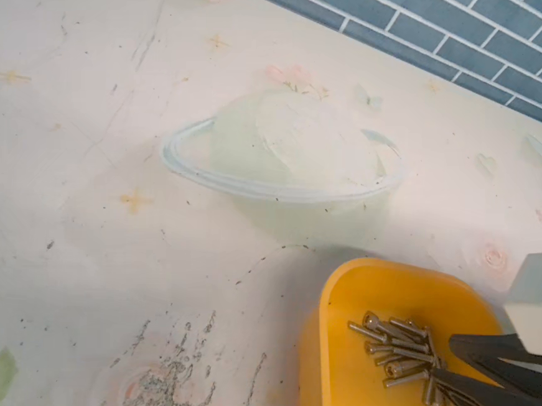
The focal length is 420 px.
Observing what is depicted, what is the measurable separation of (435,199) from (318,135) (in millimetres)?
151

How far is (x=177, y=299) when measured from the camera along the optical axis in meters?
0.31

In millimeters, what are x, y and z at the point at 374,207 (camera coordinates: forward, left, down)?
(414, -107, 5)

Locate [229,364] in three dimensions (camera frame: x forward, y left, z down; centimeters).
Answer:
(29.6, 2.6, 10.3)

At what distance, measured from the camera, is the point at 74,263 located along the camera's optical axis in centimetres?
29.8

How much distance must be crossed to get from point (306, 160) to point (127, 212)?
17.1cm

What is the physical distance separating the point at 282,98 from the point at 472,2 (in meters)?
0.35

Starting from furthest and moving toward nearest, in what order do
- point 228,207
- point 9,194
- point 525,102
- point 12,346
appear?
1. point 525,102
2. point 228,207
3. point 9,194
4. point 12,346

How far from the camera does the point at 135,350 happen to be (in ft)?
0.93

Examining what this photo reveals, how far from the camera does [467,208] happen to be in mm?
469

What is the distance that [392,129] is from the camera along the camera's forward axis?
49.3 cm

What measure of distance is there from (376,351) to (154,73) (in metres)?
0.30

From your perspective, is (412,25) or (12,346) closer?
(12,346)

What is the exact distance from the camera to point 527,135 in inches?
24.60

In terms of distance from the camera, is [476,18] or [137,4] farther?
[476,18]

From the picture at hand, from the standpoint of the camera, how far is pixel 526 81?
0.66m

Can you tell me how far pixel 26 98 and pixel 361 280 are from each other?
28.7 cm

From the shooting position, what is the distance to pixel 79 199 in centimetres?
32.2

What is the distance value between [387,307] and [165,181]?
20.8cm

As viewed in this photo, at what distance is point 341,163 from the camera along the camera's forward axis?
430 millimetres

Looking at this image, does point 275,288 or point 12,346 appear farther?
point 275,288

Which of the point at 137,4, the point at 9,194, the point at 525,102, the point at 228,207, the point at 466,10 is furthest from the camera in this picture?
the point at 525,102

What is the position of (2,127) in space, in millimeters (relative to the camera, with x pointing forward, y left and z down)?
(330, 188, -52)
